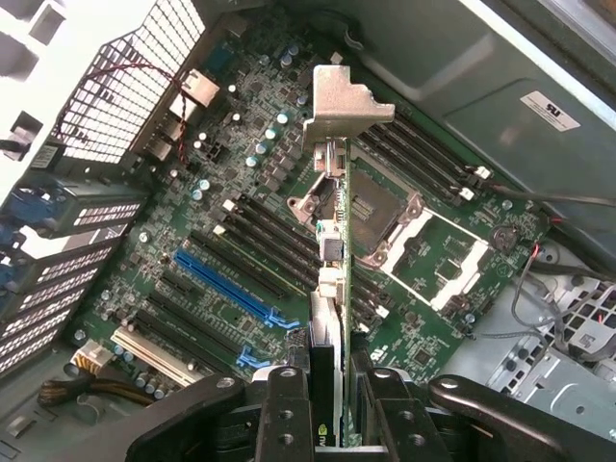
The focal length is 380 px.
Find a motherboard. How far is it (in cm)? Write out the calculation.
Position in the image: (208, 283)
Edge pixels: (156, 162), (451, 354)
Size in the image = √((451 - 156)² + (354 - 162)²) = 352 px
True size ≈ 29.3 cm
Distance = focal length × true size / size in the image = 380 × 29.3 / 352 = 31.6 cm
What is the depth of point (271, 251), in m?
0.31
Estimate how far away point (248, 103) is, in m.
0.30
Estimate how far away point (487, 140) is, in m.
0.28
